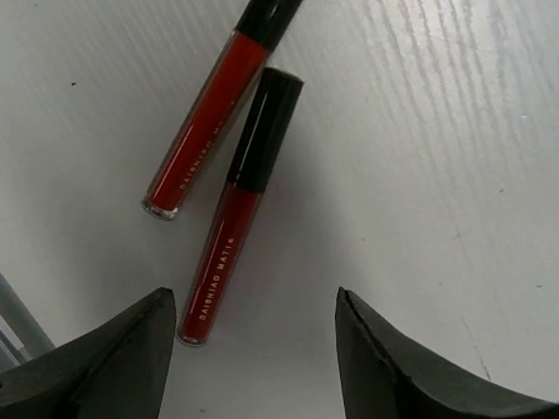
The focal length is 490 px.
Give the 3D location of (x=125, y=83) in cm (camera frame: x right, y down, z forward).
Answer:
(-5.1, -4.1, 16.5)

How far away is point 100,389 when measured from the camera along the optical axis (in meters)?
0.084

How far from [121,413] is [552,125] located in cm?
15.3

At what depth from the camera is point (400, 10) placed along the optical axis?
15.4cm

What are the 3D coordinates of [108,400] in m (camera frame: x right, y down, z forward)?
(-0.032, 0.035, 0.088)

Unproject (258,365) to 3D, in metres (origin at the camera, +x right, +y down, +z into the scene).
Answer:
(-0.008, 0.063, 0.195)

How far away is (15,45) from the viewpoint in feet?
0.535

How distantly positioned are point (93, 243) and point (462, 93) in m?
0.139

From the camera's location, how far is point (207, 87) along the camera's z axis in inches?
6.19

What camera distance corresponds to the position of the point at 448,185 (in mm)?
169

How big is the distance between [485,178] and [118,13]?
131 mm

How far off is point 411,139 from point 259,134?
5.0 centimetres

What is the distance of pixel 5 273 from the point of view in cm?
19.0

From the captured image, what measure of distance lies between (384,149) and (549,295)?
0.083 meters

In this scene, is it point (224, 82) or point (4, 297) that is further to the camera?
point (4, 297)

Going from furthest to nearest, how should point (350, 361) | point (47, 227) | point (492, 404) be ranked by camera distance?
1. point (47, 227)
2. point (350, 361)
3. point (492, 404)

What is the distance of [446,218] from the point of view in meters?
0.172

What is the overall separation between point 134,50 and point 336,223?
0.290ft

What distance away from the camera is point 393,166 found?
0.168 m

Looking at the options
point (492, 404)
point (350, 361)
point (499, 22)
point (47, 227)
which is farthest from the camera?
point (47, 227)

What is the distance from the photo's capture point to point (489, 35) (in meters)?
0.154

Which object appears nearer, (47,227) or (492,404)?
(492,404)
